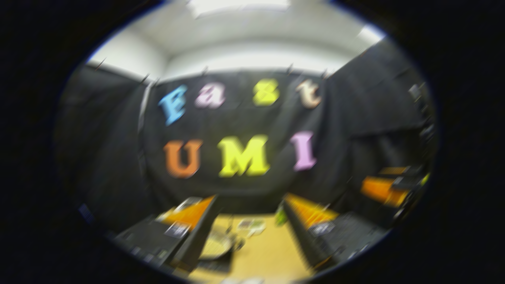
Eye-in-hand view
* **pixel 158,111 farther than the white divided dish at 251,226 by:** 26 centimeters
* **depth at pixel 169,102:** 88 centimeters
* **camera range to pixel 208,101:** 90 centimeters
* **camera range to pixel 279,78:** 92 centimeters
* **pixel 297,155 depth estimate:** 87 centimeters
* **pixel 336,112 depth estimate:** 84 centimeters
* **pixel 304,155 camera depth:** 86 centimeters
